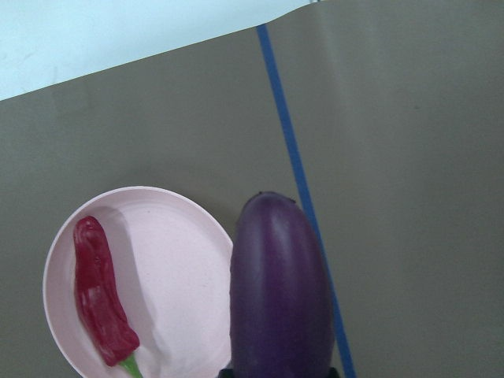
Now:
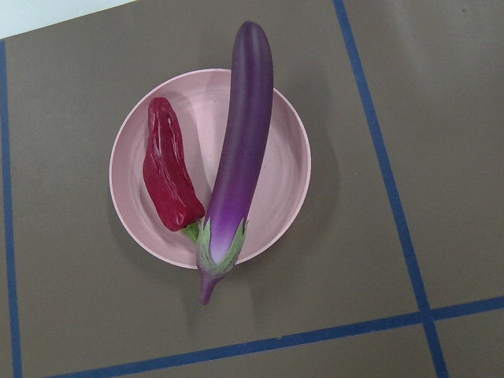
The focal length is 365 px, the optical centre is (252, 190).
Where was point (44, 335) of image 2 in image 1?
out of view
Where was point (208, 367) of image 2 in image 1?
out of view
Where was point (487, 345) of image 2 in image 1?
out of view
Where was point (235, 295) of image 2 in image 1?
out of view
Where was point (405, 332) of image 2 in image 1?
out of view
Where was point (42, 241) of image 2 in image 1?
out of view
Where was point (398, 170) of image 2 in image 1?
hidden
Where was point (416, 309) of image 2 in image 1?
out of view
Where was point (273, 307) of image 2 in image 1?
out of view
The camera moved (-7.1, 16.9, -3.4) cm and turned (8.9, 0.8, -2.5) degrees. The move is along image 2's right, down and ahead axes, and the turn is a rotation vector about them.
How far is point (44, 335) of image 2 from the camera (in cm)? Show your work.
Match in image 1: out of view, so can't triangulate
Estimated depth ~ 37.4 cm
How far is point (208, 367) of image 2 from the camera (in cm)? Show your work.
Match in image 1: out of view, so can't triangulate
Estimated depth ~ 34.7 cm
